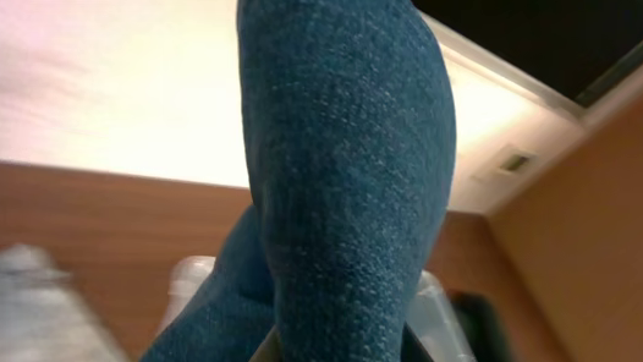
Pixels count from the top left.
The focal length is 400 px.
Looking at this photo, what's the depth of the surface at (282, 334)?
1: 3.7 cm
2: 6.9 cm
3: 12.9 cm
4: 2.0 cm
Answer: 2: 6.9 cm
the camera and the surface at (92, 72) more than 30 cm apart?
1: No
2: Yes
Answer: 2: Yes
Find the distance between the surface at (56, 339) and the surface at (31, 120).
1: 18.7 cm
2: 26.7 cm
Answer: 2: 26.7 cm
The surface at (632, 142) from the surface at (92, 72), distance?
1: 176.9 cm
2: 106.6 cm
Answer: 2: 106.6 cm
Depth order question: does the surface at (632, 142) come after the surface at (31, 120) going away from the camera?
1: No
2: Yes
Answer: 2: Yes
